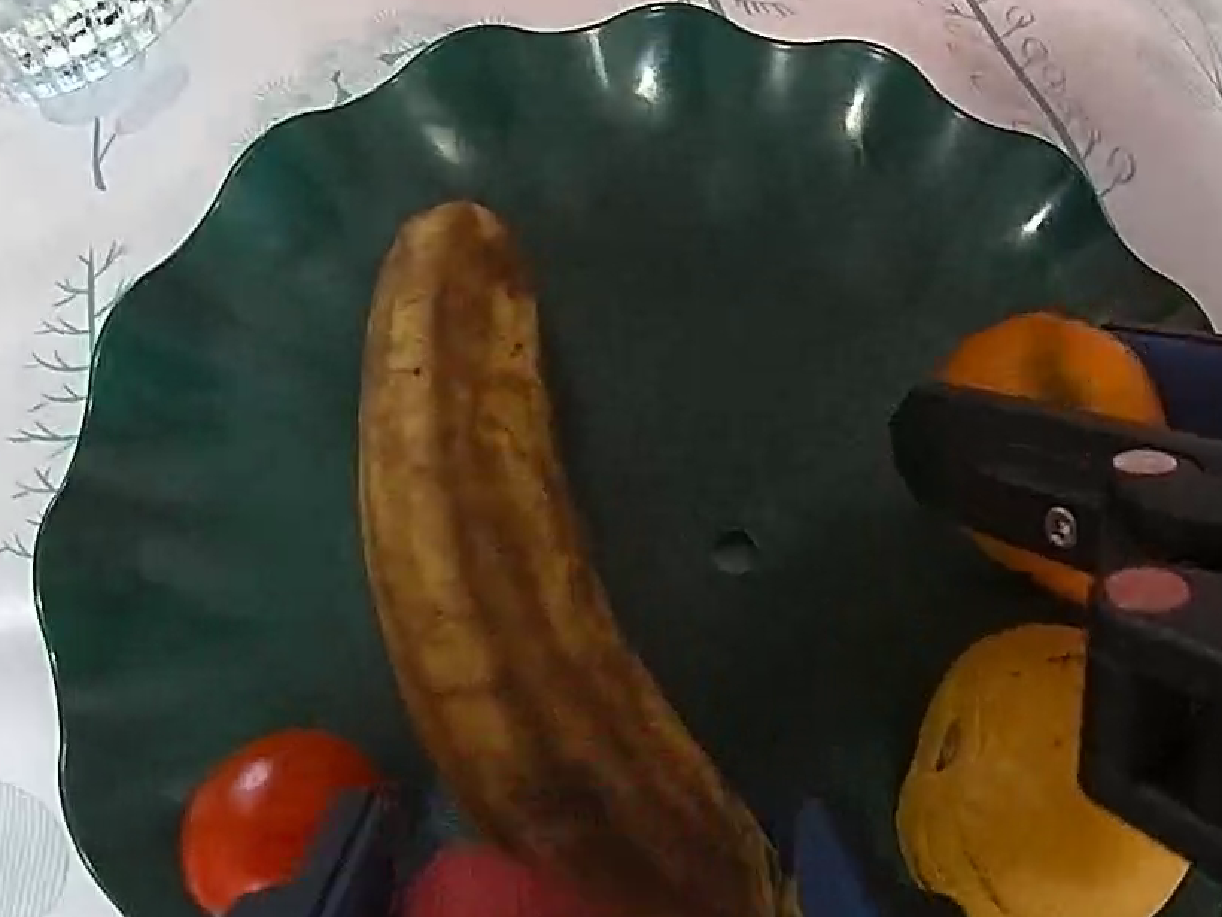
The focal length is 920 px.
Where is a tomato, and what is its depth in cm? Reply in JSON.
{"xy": [263, 816], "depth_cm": 12.7}
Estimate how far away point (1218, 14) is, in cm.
23.0
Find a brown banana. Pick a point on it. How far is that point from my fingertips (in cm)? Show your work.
Where the fingertips would meet: at (581, 818), depth ≈ 13.1 cm
Brown banana: at (501, 585), depth ≈ 12.9 cm
Ahead = object depth - fingertip depth = 12.9 - 13.1 = -0.2 cm
Right of the fingertips ≈ -1.1 cm
Down from the fingertips ≈ -3.4 cm
Total distance = √(ahead² + right² + down²) = √((-0.2)² + (-1.1)² + (-3.4)²) = 3.6 cm
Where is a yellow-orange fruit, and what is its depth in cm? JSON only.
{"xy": [1008, 823], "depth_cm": 12.0}
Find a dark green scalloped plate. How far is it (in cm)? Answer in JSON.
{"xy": [680, 167], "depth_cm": 18.2}
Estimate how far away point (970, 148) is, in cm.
17.7
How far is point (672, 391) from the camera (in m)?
0.175
